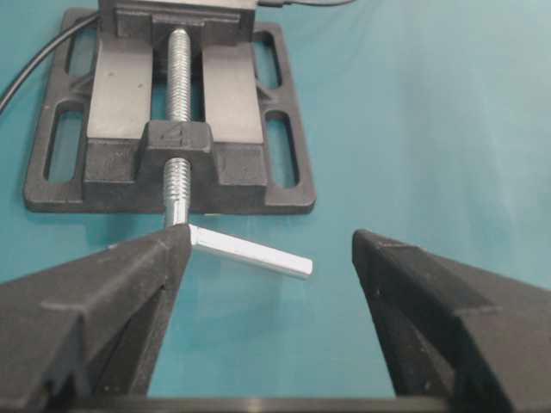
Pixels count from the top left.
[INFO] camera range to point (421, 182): 0.371 m.
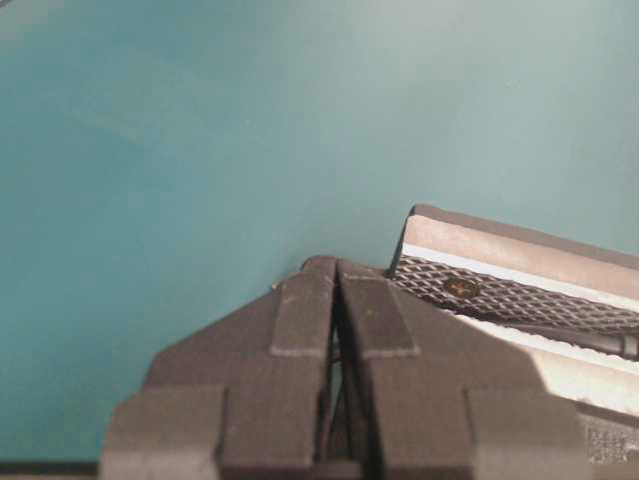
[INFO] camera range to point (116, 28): 0.332 m.
